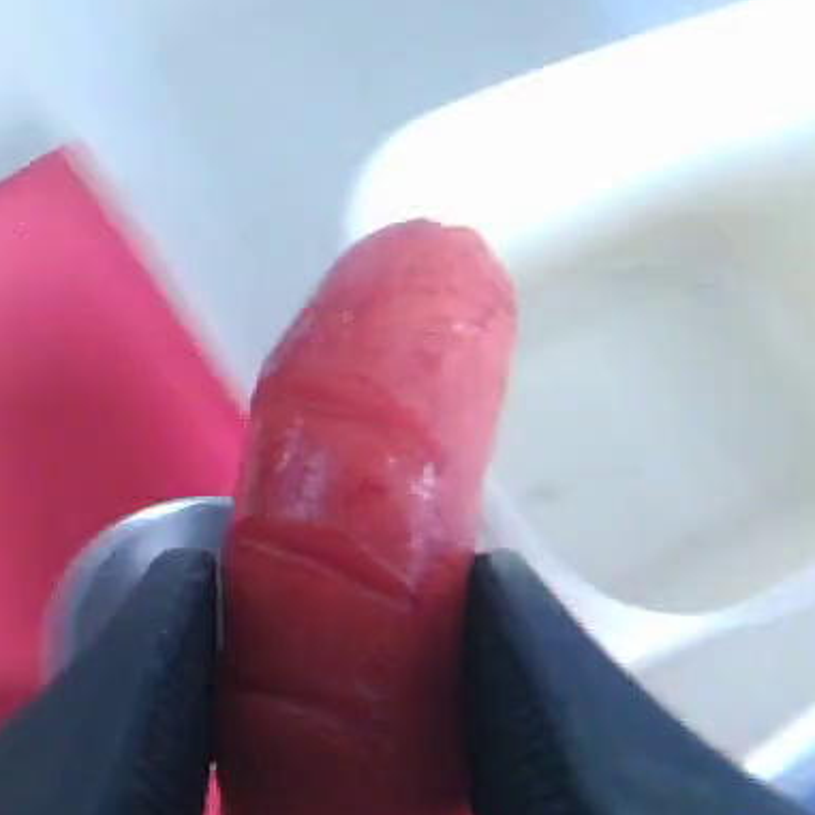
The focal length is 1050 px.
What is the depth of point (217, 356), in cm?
43.2
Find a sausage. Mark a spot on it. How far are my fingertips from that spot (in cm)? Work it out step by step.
Where the fingertips would meet: at (347, 631), depth ≈ 12.0 cm
Sausage: at (349, 546), depth ≈ 9.9 cm
Ahead = object depth − fingertip depth = 9.9 − 12.0 = -2.1 cm
Right of the fingertips ≈ 0.0 cm
Down from the fingertips ≈ -1.4 cm
Distance = √(ahead² + right² + down²) = √((-2.1)² + 0.0² + (-1.4)²) = 2.5 cm
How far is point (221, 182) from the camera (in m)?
0.477
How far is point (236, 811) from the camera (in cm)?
6.9
